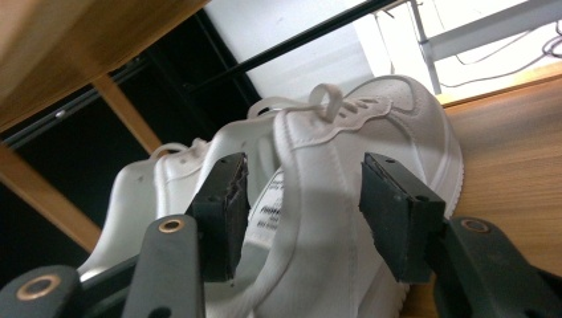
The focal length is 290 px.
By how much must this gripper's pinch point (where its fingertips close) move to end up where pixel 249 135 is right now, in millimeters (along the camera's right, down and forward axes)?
(-26, -19, 47)

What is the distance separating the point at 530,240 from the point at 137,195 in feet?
0.769

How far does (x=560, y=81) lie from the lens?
0.213 meters

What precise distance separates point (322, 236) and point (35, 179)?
1.021 feet

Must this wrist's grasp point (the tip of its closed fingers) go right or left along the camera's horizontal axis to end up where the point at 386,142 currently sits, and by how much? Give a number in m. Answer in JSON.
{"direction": "right", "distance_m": 0.048}

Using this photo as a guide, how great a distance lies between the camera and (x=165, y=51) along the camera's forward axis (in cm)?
147.8

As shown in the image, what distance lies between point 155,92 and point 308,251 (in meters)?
1.548

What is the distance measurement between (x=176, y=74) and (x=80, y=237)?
1.363 metres

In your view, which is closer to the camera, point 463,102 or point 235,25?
point 463,102

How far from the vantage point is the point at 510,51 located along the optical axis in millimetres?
1701

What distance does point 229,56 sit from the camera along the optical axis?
1842 mm

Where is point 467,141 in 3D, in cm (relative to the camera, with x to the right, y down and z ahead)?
(13.9, -1.3, 21.4)

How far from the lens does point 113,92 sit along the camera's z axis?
36.2cm

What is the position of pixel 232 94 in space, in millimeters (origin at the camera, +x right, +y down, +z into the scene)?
(-307, -410, 1849)

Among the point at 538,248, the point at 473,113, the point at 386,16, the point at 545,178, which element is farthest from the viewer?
the point at 386,16

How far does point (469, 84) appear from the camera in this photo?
1683 millimetres

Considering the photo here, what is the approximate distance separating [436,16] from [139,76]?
1564 millimetres

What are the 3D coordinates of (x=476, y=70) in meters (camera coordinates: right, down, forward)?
(1.189, -0.533, 1.734)

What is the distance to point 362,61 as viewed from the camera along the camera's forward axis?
5.349 feet

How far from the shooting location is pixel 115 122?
4.100 feet

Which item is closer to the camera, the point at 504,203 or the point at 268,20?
the point at 504,203

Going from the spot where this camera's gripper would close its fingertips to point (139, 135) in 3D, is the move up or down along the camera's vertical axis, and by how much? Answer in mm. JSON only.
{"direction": "up", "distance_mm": 37}

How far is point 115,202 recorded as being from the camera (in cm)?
19.6

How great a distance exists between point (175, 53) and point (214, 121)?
419 millimetres

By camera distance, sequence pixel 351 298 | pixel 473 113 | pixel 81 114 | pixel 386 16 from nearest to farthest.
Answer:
pixel 351 298 → pixel 473 113 → pixel 81 114 → pixel 386 16

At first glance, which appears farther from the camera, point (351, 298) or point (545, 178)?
point (545, 178)

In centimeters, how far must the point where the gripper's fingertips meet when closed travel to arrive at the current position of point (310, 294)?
4.5
